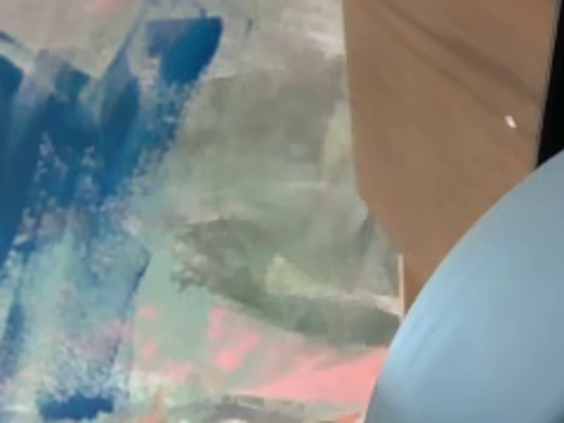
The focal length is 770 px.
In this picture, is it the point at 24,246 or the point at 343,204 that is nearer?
the point at 24,246

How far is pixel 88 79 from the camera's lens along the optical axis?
53.9 cm

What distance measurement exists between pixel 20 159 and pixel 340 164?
0.798 ft

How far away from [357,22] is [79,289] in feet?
1.015

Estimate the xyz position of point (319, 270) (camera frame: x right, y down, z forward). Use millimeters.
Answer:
(36, 53, 691)

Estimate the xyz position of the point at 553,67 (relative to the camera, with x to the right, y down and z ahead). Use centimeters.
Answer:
(7.8, -4.1, 21.2)

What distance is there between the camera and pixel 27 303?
62.8 cm

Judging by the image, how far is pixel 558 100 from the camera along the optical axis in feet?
0.713

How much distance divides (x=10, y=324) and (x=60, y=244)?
8.5 centimetres

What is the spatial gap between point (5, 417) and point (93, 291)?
0.147 metres

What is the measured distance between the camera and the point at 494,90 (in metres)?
0.341

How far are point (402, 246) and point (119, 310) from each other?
9.97 inches

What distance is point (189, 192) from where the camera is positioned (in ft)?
2.002

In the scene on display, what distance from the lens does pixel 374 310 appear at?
736 millimetres

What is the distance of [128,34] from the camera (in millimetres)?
528

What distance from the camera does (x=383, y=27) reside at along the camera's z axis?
465mm

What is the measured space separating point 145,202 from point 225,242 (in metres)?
0.078

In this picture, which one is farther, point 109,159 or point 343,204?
point 343,204

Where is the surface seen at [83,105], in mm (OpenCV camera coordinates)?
(-136, -74, 549)

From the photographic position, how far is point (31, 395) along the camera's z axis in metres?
0.681
